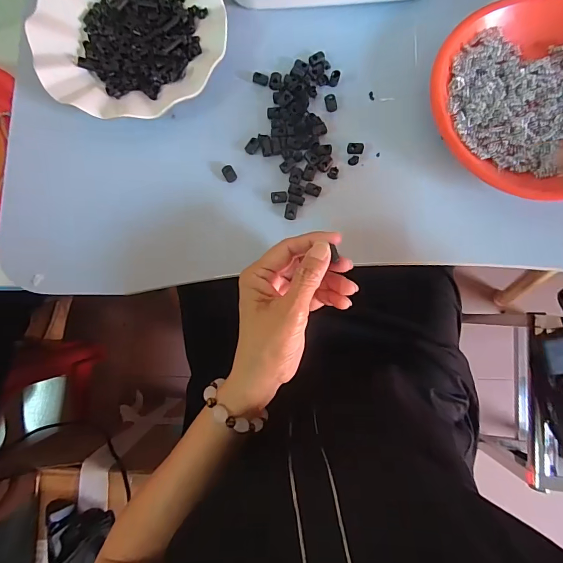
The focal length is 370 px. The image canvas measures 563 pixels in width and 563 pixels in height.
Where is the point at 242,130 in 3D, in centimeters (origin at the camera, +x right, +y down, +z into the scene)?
(-3.8, -14.6, 35.3)

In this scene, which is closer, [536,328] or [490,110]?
[490,110]

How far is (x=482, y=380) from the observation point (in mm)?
1067

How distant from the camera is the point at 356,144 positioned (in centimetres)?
35.7

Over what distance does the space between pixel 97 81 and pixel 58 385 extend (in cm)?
96.4

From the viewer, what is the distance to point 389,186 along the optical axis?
359 millimetres

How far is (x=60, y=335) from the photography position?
3.044 feet

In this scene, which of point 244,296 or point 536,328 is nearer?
point 244,296

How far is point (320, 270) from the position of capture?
287mm

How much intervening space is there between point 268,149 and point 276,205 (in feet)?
0.182

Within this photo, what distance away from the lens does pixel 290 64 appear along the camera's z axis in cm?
36.0

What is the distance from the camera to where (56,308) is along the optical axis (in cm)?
93.1

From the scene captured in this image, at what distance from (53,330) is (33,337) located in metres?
0.043

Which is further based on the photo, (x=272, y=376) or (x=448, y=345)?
(x=448, y=345)

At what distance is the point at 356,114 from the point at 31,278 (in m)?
0.345

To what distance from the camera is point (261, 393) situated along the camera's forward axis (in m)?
0.294

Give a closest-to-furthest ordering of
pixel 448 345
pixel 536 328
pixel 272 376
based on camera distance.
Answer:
pixel 272 376
pixel 448 345
pixel 536 328

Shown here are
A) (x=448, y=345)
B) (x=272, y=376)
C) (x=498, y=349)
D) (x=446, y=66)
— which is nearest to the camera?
(x=272, y=376)

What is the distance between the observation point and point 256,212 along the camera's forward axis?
1.152ft

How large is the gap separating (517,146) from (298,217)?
0.215 meters

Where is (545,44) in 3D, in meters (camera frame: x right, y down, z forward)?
(0.256, -0.231, 0.358)

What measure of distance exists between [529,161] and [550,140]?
0.094 ft

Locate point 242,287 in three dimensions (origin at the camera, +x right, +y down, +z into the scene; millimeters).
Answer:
(-32, 5, 302)
